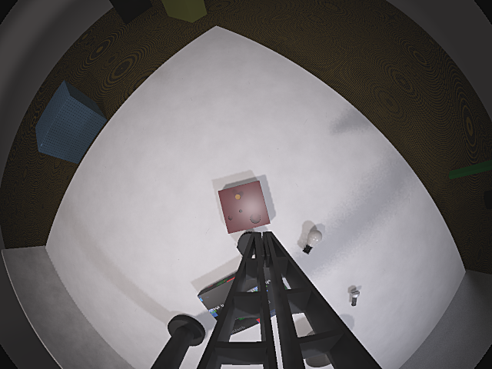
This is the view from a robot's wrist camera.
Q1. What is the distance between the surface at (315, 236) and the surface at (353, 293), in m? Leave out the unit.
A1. 0.178

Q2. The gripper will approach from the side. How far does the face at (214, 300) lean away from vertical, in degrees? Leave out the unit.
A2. 90

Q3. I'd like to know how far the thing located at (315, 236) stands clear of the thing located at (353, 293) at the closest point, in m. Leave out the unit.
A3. 0.152

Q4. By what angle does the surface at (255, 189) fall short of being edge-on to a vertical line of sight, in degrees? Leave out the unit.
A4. 90

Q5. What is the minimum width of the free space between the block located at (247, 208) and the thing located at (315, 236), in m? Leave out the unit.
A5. 0.078

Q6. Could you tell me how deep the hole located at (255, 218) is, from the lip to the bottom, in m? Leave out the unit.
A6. 0.007

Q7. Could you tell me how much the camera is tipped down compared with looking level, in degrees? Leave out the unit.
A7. 82

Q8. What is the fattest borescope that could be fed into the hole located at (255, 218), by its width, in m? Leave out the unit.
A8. 0.019

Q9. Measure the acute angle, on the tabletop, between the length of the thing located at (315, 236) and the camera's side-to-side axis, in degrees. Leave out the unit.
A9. 59

